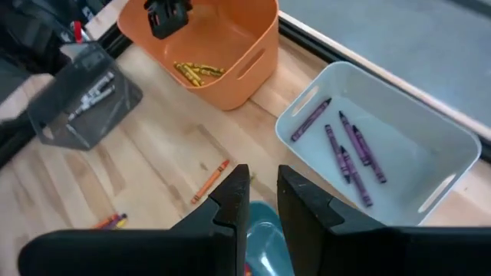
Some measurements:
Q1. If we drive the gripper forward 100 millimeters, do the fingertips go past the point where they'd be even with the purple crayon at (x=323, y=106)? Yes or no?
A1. no

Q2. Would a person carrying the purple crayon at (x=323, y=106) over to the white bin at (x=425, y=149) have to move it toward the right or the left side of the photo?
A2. right

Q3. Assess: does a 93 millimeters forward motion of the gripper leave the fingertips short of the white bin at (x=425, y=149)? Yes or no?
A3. yes

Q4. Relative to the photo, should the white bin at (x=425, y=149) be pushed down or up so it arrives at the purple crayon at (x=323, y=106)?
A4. up

